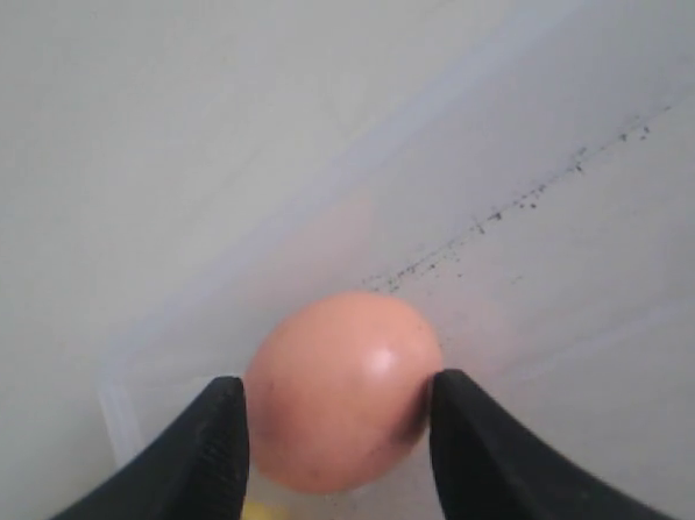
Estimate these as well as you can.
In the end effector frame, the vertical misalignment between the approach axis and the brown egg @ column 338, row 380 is 0.008 m up.
